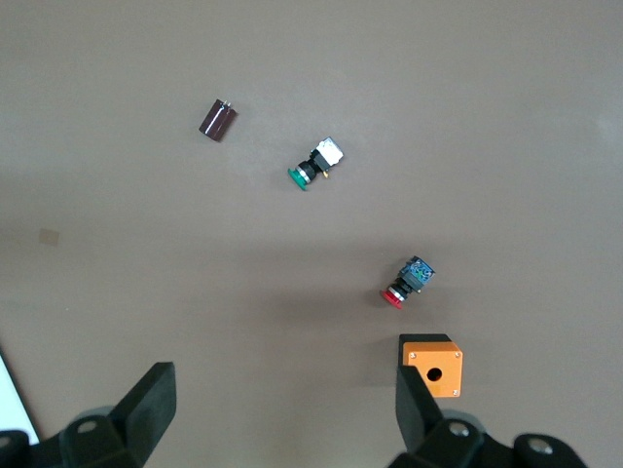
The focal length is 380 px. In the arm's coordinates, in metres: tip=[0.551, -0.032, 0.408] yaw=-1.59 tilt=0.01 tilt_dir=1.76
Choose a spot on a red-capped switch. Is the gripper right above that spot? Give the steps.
Red-capped switch: at (408, 283)
Going straight down, the gripper lands at: (307, 243)
Error right in the picture ≈ 0.147 m
Error up in the picture ≈ -0.057 m
Picture right, in the arm's axes = (cos(yaw), sin(yaw)) = (cos(-1.59), sin(-1.59)) = (-0.019, -1.000)
Picture up, in the arm's axes = (-sin(yaw), cos(yaw)) = (1.000, -0.019)
Move = error right * picture right + error up * picture up = 0.147 * (-0.019, -1.000) + (-0.057) * (1.000, -0.019) = (-0.060, -0.146) m
Target = tip + move = (0.551, -0.032) + (-0.060, -0.146) = (0.491, -0.178) m
Distance to move = sqrt((-0.060)^2 + (-0.146)^2) = 0.158 m
Lined up (within 0.02 m)? 0.158 >= 0.02, so no
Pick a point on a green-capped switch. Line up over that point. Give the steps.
Green-capped switch: at (316, 164)
Going straight down, the gripper lands at: (307, 243)
Error right in the picture ≈ 0.015 m
Error up in the picture ≈ 0.115 m
Picture right, in the arm's axes = (cos(yaw), sin(yaw)) = (cos(-1.59), sin(-1.59)) = (-0.019, -1.000)
Picture up, in the arm's axes = (-sin(yaw), cos(yaw)) = (1.000, -0.019)
Move = error right * picture right + error up * picture up = 0.015 * (-0.019, -1.000) + 0.115 * (1.000, -0.019) = (0.115, -0.017) m
Target = tip + move = (0.551, -0.032) + (0.115, -0.017) = (0.666, -0.049) m
Distance to move = sqrt(0.115^2 + (-0.017)^2) = 0.116 m
Lined up before moving (within 0.02 m)? 0.116 >= 0.02, so no
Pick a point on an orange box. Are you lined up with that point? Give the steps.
Orange box: at (433, 366)
Going straight down, the gripper lands at: (307, 243)
Error right in the picture ≈ 0.179 m
Error up in the picture ≈ -0.171 m
Picture right, in the arm's axes = (cos(yaw), sin(yaw)) = (cos(-1.59), sin(-1.59)) = (-0.019, -1.000)
Picture up, in the arm's axes = (-sin(yaw), cos(yaw)) = (1.000, -0.019)
Move = error right * picture right + error up * picture up = 0.179 * (-0.019, -1.000) + (-0.171) * (1.000, -0.019) = (-0.174, -0.176) m
Target = tip + move = (0.551, -0.032) + (-0.174, -0.176) = (0.377, -0.208) m
Distance to move = sqrt((-0.174)^2 + (-0.176)^2) = 0.247 m
Lined up (within 0.02 m)? 0.247 >= 0.02, so no
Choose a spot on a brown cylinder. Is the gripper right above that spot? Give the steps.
Brown cylinder: at (219, 119)
Going straight down, the gripper lands at: (307, 243)
Error right in the picture ≈ -0.120 m
Error up in the picture ≈ 0.179 m
Picture right, in the arm's axes = (cos(yaw), sin(yaw)) = (cos(-1.59), sin(-1.59)) = (-0.019, -1.000)
Picture up, in the arm's axes = (-sin(yaw), cos(yaw)) = (1.000, -0.019)
Move = error right * picture right + error up * picture up = -0.120 * (-0.019, -1.000) + 0.179 * (1.000, -0.019) = (0.181, 0.117) m
Target = tip + move = (0.551, -0.032) + (0.181, 0.117) = (0.732, 0.085) m
Distance to move = sqrt(0.181^2 + 0.117^2) = 0.216 m
Lined up (within 0.02 m)? 0.216 >= 0.02, so no
